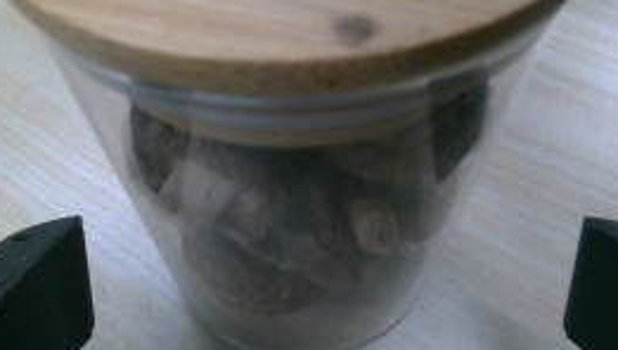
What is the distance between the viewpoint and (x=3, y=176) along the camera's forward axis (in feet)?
0.45

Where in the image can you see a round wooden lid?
(301, 133)

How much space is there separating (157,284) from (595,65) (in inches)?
5.48

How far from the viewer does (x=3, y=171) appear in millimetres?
137

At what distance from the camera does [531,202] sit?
0.13 m

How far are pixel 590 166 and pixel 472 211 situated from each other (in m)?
0.04

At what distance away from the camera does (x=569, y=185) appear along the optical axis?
0.13 metres

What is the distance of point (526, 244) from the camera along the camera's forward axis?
12.3 centimetres

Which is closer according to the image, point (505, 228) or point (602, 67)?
point (505, 228)

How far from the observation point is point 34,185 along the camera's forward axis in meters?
0.13

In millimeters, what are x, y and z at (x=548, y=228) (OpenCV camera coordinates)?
(57, 13, 125)

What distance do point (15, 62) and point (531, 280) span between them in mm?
163

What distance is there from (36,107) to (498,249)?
0.441ft

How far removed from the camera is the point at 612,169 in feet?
0.44

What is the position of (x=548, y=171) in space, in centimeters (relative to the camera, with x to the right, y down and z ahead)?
(6.1, -0.1, 13.5)

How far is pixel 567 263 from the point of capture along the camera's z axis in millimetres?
120
